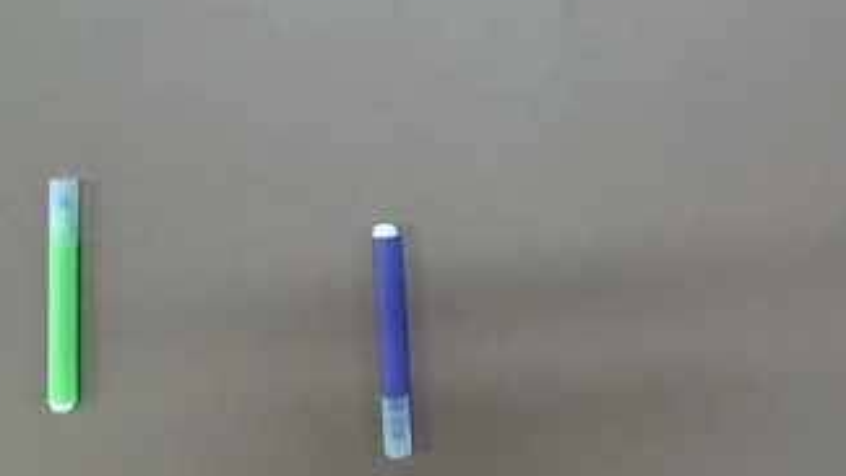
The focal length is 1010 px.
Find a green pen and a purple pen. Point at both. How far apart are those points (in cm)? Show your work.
Green pen: pixel (66, 188), depth ~ 55.8 cm
Purple pen: pixel (383, 240), depth ~ 55.9 cm
Gap across the image ~ 17.9 cm
Depth gap = 55.9 - 55.8 = 0.1 cm
Straight-line distance = sqrt(gap across the image**2 + depth gap**2) = sqrt(17.9**2 + 0.1**2) = 17.9 cm
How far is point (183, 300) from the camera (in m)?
0.569
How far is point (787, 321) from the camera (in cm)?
56.9
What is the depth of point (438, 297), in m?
0.569
